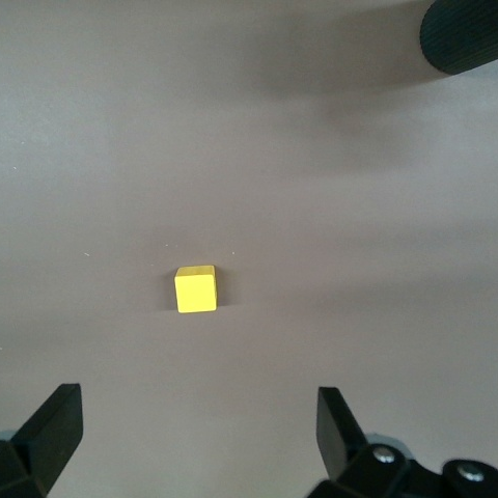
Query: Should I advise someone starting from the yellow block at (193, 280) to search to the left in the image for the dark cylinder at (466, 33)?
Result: no
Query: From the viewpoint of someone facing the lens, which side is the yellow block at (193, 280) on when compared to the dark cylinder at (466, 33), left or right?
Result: right
